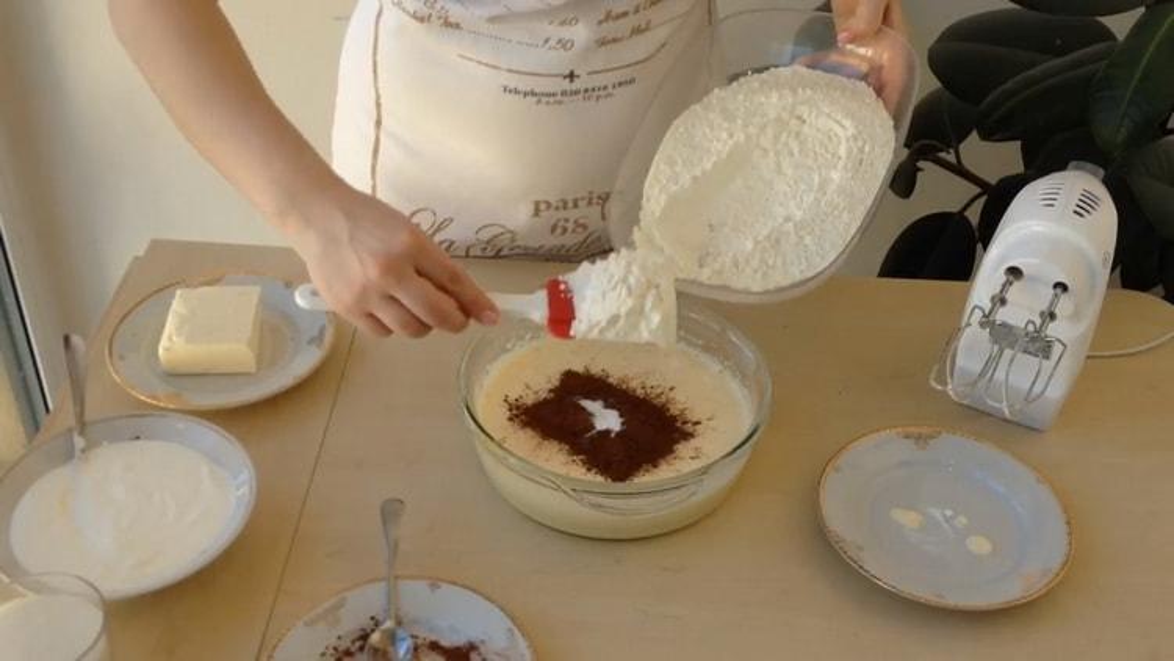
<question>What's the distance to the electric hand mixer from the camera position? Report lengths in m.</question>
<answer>1.47 meters.</answer>
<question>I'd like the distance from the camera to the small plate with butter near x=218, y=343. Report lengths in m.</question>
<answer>1.50 meters.</answer>
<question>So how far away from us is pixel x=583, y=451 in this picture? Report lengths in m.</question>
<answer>1.43 meters.</answer>
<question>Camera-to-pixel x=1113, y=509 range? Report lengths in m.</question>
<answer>1.47 meters.</answer>
